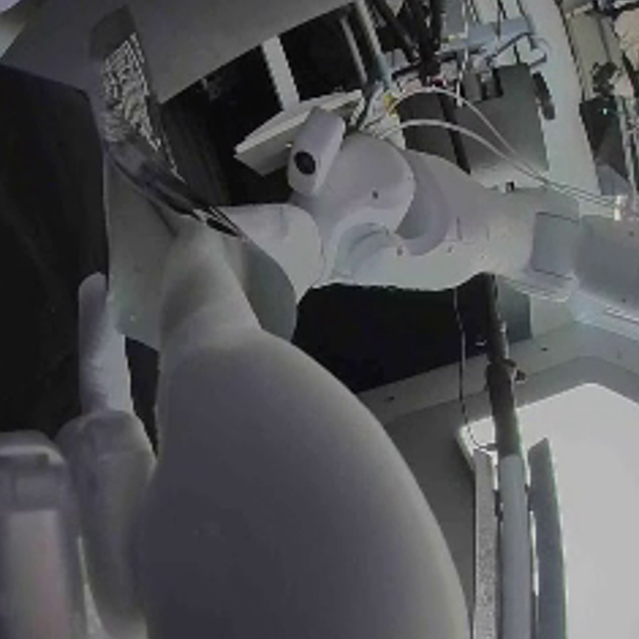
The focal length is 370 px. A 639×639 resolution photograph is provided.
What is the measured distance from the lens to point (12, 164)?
0.612 meters

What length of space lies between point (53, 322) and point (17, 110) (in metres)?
0.482

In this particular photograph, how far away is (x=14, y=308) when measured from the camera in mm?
544

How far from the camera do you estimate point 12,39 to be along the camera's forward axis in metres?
0.244

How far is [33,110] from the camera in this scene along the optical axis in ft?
2.407

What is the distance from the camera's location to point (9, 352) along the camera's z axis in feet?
1.661

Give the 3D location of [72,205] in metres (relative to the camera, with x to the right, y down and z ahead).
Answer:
(-0.638, -0.278, 0.821)

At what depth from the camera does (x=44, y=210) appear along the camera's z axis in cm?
70.1

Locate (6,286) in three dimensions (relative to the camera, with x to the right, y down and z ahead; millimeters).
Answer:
(-592, -78, 533)

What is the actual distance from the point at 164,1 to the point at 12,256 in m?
0.528

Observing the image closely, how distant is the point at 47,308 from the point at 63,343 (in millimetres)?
77

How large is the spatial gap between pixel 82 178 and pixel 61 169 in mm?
104

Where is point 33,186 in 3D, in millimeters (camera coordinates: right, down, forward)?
(-648, -294, 678)

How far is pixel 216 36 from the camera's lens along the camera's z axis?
507 millimetres

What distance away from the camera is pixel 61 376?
0.634 m

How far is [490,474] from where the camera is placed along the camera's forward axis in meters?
0.577
